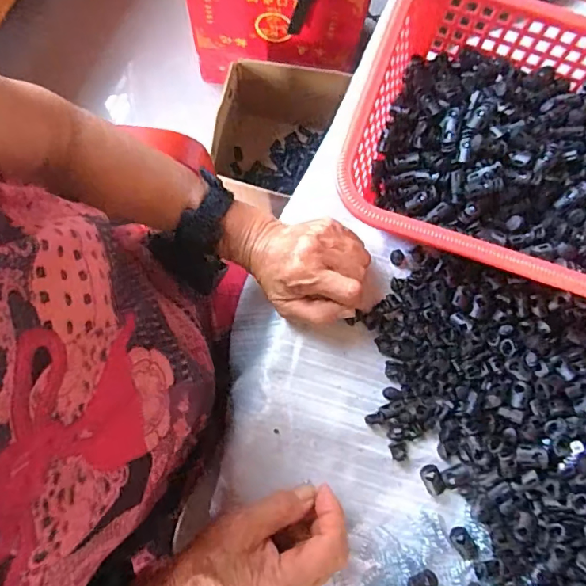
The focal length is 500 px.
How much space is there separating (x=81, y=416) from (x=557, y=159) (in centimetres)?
37.7

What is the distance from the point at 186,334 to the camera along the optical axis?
41.2 centimetres

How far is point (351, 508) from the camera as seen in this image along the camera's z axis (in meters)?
0.381

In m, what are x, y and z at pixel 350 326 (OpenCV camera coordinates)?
(0.046, 0.026, 0.408)

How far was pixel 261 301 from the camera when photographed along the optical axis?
47.5 centimetres

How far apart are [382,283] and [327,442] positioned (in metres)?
0.133

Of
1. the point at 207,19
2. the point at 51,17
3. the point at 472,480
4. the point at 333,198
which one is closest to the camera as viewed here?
the point at 472,480

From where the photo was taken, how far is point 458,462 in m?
0.385

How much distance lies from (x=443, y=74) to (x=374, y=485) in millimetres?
335

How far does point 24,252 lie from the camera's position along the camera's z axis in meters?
0.219

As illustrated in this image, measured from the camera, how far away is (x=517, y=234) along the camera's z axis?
15.33 inches

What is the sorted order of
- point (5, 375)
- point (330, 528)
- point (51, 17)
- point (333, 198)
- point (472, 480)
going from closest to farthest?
point (5, 375)
point (330, 528)
point (472, 480)
point (333, 198)
point (51, 17)

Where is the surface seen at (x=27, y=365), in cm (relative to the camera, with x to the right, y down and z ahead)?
(-11.4, 3.0, 21.2)

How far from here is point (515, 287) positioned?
40.0 centimetres

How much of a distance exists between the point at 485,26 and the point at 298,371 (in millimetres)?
321

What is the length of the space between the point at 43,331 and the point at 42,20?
1033 mm

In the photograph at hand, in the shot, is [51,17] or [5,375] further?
[51,17]

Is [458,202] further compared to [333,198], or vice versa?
[333,198]

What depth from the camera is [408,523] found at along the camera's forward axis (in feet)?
1.246

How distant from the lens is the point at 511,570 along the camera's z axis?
1.185ft

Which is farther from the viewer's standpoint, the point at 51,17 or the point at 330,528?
the point at 51,17

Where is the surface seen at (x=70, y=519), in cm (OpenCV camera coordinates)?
(-10.9, 10.9, 24.7)

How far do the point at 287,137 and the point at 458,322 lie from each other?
63.4 cm
